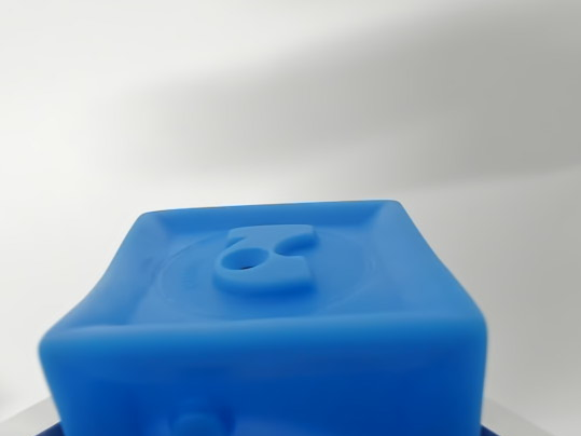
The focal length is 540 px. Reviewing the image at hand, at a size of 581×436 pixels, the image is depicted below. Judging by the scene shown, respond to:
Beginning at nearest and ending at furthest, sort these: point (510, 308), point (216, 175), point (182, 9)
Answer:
point (182, 9) < point (216, 175) < point (510, 308)

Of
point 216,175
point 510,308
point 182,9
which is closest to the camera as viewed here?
point 182,9

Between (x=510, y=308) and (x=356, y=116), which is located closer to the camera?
(x=356, y=116)

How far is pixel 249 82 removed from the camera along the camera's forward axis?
0.824 ft

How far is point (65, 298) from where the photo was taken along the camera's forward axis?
0.281m

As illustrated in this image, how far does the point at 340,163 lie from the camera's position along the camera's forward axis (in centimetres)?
26.2

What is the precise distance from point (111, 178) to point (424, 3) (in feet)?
0.541

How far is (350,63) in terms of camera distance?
0.817 ft

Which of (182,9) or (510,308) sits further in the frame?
(510,308)

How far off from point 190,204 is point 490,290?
15.8 cm

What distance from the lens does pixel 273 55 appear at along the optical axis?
24.8cm

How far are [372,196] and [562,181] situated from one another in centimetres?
9.1

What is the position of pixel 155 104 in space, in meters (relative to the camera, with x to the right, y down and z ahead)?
(-0.063, -0.053, 0.254)

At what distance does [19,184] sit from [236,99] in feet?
0.371

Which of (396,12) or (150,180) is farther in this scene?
(150,180)

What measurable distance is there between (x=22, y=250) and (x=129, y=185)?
66 millimetres

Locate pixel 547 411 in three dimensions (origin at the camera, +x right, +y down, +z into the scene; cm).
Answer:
(14.0, 10.6, 30.2)

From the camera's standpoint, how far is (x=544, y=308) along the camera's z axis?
28.4 centimetres

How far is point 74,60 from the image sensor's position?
0.248 m

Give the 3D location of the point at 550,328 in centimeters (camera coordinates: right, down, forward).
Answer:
(13.5, 5.8, 28.8)

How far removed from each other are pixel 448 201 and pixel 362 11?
98mm

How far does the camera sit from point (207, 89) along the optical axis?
0.252 meters

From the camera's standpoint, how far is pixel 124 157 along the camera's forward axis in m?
0.260
